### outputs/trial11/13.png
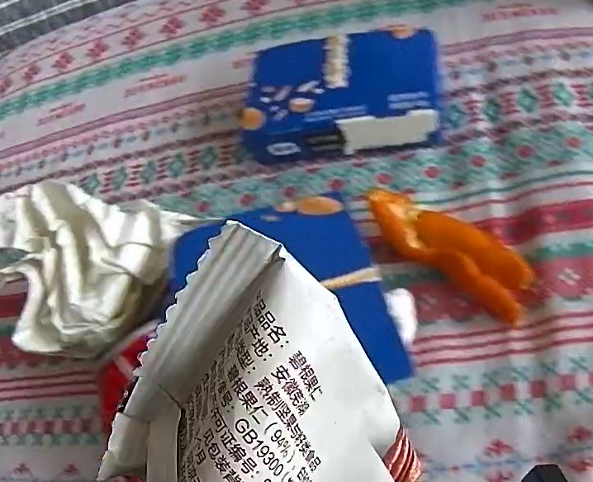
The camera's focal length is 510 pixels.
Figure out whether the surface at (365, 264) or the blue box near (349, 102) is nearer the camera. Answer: The surface at (365, 264)
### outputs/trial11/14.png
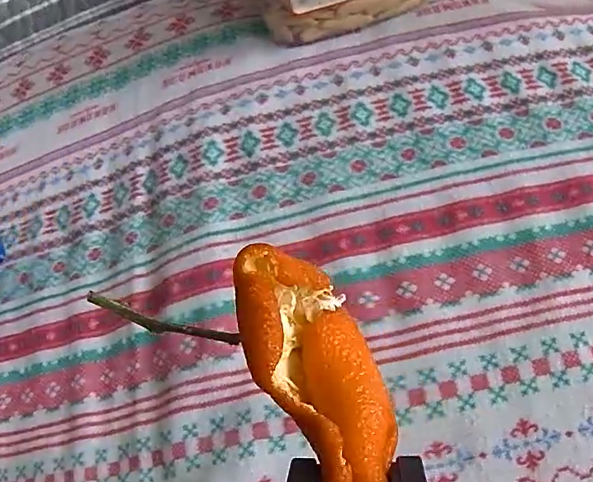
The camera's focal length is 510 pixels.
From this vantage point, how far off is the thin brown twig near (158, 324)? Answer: 24.7cm
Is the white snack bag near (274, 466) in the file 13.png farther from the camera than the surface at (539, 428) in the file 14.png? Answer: No
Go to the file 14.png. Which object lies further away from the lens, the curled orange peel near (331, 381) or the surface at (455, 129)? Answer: The surface at (455, 129)
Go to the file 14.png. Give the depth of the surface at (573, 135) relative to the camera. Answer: 24.6cm
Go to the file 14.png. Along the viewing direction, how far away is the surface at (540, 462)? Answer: 17.8cm
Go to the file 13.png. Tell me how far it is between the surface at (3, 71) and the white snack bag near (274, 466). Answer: 43.8cm
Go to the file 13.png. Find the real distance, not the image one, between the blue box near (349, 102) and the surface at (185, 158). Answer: 9.7cm
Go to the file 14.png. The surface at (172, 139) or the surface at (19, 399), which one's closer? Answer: The surface at (19, 399)
